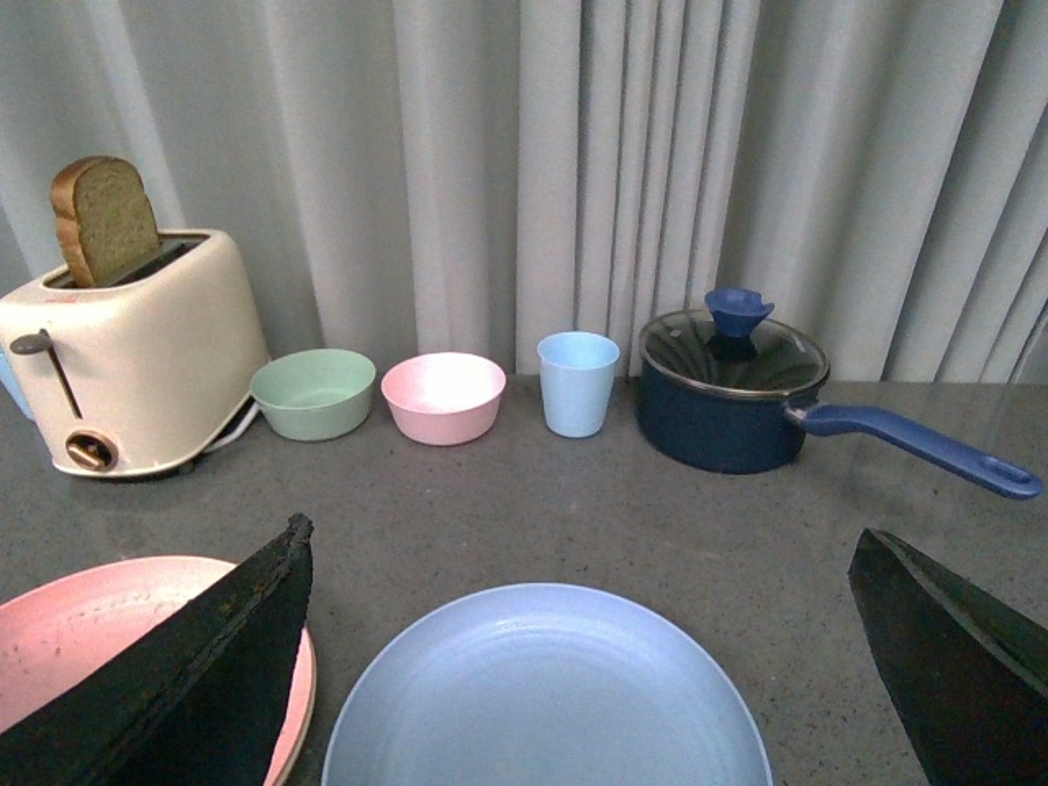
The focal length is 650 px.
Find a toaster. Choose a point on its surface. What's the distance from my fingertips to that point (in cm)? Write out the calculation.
Where the fingertips would meet: pixel (575, 547), depth ≈ 10.0 cm
Toaster: pixel (133, 351), depth ≈ 49.4 cm
Ahead = object depth - fingertip depth = 49.4 - 10.0 = 39.4 cm
Right of the fingertips ≈ -30.6 cm
Down from the fingertips ≈ -6.0 cm
Straight-line distance = √(ahead² + right² + down²) = √(39.4² + (-30.6)² + (-6.0)²) = 50.2 cm
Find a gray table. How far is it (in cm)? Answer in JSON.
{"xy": [655, 524], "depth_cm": 51.6}
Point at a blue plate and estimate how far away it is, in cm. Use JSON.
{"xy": [549, 696], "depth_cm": 38.1}
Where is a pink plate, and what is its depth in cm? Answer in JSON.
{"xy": [82, 623], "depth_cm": 40.5}
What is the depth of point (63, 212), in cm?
50.6
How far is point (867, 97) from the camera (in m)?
0.586
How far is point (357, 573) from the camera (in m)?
0.467
